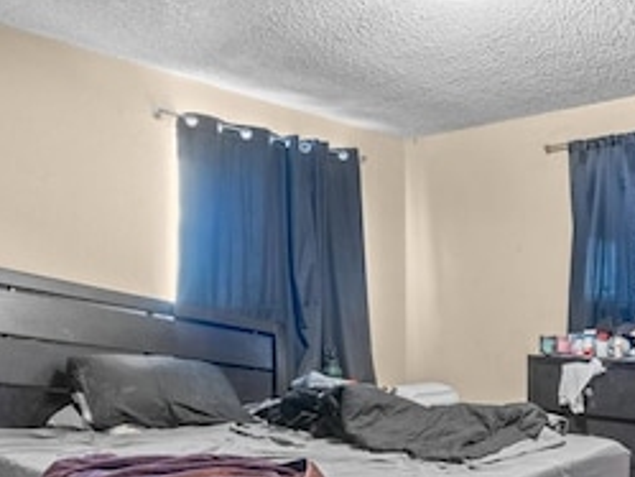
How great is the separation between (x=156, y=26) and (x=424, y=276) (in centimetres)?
244

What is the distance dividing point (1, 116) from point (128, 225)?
0.72 meters

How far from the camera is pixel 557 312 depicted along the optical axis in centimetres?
430

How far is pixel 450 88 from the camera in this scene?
4053 mm

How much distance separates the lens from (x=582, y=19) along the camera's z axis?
3051 millimetres

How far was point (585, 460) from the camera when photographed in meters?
2.27

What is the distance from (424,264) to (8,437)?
286cm

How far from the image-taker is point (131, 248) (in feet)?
12.9

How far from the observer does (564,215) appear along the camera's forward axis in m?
4.29

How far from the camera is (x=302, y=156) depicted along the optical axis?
14.9 ft

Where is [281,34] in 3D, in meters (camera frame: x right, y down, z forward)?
(-0.12, -0.90, 3.47)

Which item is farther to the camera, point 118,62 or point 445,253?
point 445,253

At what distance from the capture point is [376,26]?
130 inches

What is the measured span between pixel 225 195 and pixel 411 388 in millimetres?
1484

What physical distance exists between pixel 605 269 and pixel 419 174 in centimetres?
162

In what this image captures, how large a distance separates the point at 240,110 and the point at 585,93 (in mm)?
1970

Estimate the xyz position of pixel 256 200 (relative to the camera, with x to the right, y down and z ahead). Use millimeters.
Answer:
(-306, -201, 4316)

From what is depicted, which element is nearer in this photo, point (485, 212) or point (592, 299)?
point (592, 299)

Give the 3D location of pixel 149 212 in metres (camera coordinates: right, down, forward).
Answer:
(-0.82, -0.11, 4.02)

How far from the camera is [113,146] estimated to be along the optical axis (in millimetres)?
3926

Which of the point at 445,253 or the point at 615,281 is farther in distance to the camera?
the point at 445,253
